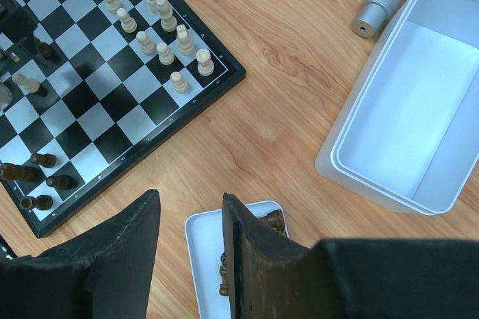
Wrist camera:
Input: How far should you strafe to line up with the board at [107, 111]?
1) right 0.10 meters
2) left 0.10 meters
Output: 2
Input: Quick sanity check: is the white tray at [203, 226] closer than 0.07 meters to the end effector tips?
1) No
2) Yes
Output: 1
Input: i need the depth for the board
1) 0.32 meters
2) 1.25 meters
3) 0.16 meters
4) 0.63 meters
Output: 1
